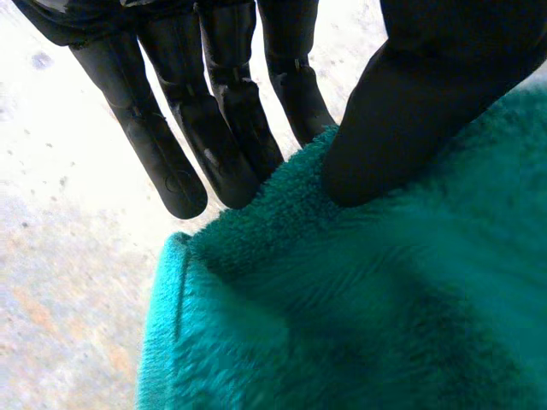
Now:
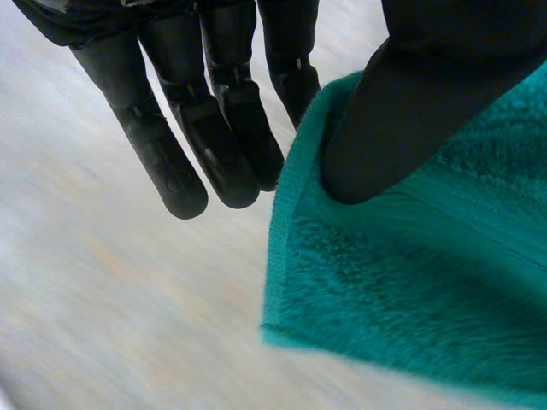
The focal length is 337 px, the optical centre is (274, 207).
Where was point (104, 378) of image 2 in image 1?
out of view
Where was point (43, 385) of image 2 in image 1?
out of view
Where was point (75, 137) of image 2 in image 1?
[9, 188]
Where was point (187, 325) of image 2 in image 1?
[105, 371]
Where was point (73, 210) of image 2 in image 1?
[1, 259]
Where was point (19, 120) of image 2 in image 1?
out of view
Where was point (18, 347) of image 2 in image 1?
out of view
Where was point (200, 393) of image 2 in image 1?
out of view
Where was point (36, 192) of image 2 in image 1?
out of view
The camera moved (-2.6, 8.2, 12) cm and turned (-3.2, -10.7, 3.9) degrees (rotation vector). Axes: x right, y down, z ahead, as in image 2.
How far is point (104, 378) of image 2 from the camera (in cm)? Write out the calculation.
Match in image 1: out of view, so can't triangulate
Depth: about 47.7 cm
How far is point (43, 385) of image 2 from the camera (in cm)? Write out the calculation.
Match in image 1: out of view, so can't triangulate
Depth: about 48.0 cm
